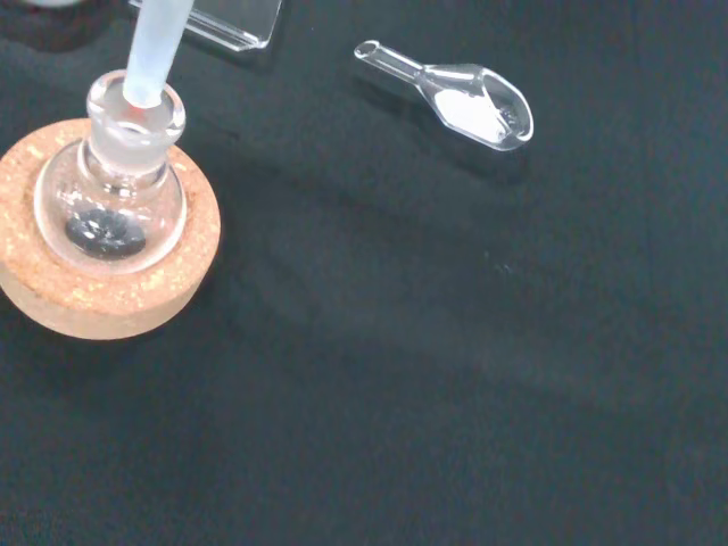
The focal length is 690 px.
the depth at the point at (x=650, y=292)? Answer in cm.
Approx. 39.8 cm.

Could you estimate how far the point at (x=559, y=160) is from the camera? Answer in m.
Approx. 0.408 m.

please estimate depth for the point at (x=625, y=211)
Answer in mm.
Approx. 416 mm.

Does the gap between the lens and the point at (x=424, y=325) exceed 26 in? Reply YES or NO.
NO.

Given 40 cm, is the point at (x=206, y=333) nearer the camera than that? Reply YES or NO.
YES.

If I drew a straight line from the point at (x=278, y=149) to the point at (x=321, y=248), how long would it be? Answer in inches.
Approx. 2.1 in.

